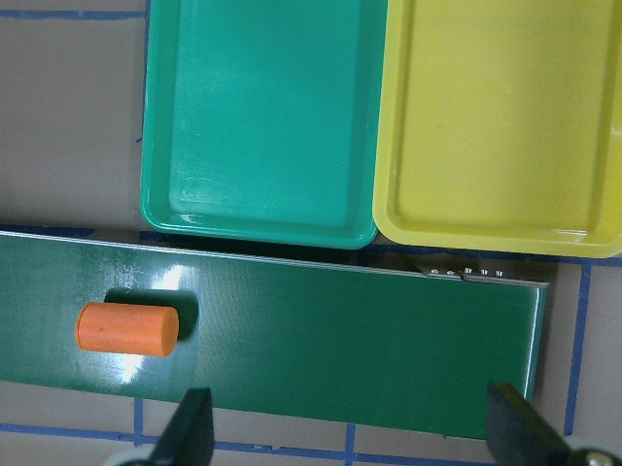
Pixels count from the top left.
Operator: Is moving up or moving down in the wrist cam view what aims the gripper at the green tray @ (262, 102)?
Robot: Up
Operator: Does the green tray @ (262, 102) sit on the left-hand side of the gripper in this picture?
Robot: Yes
